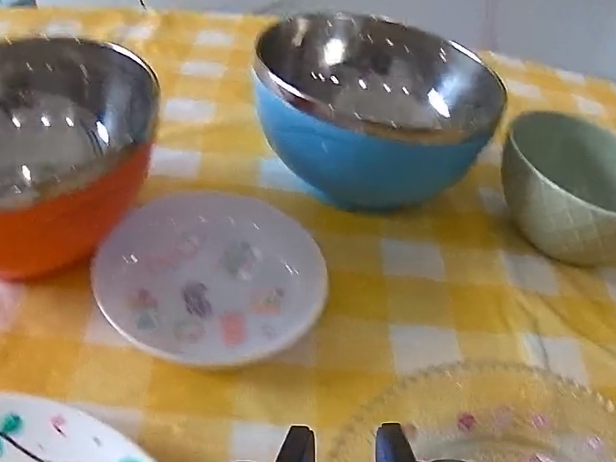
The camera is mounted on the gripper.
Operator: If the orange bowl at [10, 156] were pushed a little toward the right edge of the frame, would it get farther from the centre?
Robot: no
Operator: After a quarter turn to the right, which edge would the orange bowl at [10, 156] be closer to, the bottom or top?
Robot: top
